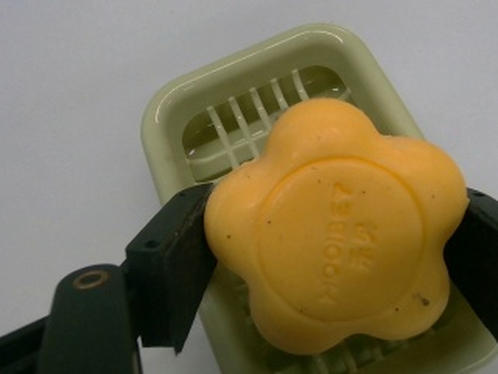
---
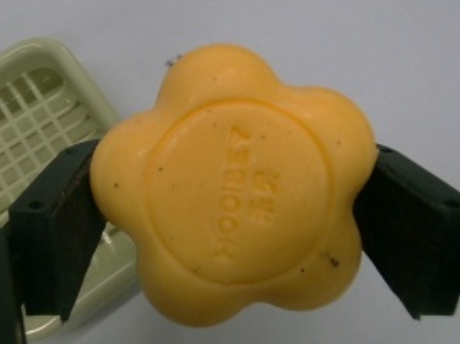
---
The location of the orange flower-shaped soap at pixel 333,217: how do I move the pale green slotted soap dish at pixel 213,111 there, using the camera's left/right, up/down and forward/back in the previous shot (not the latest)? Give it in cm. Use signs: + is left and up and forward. [-4, -3, -6]
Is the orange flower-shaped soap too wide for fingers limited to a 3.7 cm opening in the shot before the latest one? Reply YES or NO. YES
